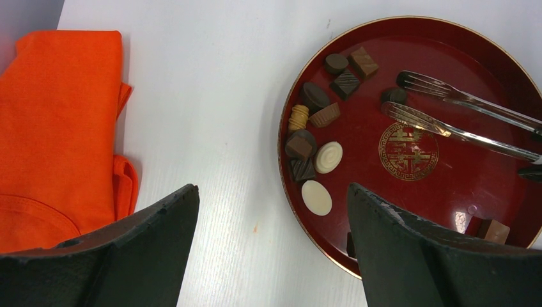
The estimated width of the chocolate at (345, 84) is three centimetres.
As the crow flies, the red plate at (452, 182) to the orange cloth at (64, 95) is forty-five centimetres.
